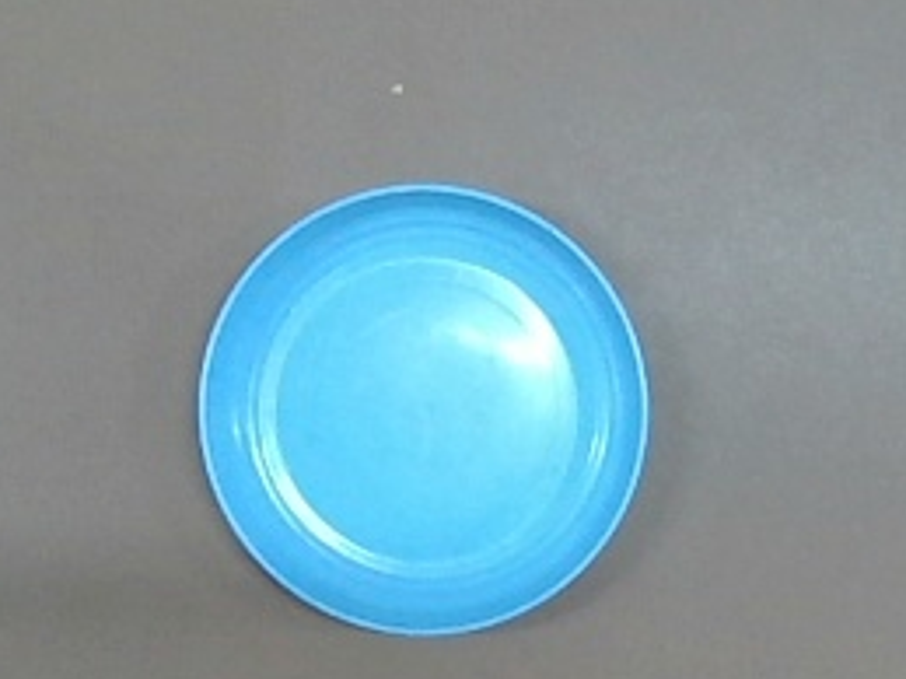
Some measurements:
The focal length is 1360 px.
Question: Can you estimate how wide the light-blue plate actually is?
Answer: 19.6cm or so.

